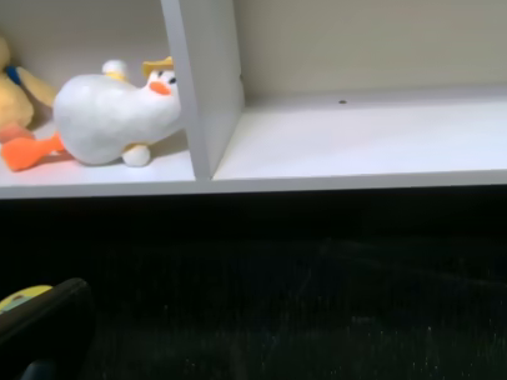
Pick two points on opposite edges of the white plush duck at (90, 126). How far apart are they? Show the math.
Actual size ≈ 7.5 cm
Endpoints: (88, 75), (92, 164)
Size in the image = √((92 - 88)² + (164 - 75)²) = 89 px
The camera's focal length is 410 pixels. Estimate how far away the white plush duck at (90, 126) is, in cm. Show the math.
Distance from the camera = focal length · actual size / size in the image = 410 · 7.5 / 89 = 34.6 cm
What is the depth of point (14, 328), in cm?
7.6
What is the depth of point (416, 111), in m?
0.415
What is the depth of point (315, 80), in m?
0.482
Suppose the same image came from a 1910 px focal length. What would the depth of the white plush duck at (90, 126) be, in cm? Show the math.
Distance from the camera = focal length · actual size / size in the image = 1910 · 7.5 / 89 = 161.0 cm
